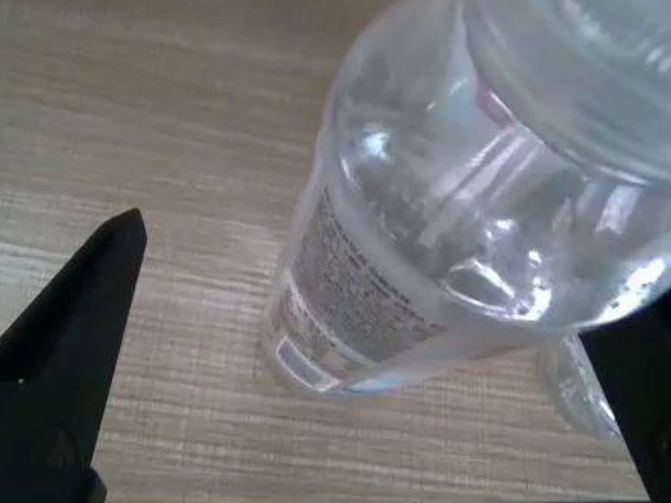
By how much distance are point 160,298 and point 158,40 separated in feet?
0.44

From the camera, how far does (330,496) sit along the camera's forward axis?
19.7 cm

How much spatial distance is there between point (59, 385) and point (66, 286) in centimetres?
2.0

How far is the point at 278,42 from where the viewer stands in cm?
26.4

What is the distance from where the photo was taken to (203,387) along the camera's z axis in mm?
199

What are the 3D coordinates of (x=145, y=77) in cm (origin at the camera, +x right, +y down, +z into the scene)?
(-9.3, -8.5, 24.0)

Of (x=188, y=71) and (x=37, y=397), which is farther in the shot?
(x=188, y=71)

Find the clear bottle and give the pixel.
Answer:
(453,250)

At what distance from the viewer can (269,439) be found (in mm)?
199

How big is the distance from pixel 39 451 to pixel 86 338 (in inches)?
0.85

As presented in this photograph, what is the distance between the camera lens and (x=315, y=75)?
0.856 ft

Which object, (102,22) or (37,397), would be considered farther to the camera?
(102,22)

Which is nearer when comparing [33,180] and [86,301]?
[86,301]

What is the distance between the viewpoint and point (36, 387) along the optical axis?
0.232 feet

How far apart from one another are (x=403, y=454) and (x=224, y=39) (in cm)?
21.6

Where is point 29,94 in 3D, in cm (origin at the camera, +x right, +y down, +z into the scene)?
(-14.1, -7.3, 22.4)

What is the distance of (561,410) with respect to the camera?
0.23 metres

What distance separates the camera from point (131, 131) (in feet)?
0.75
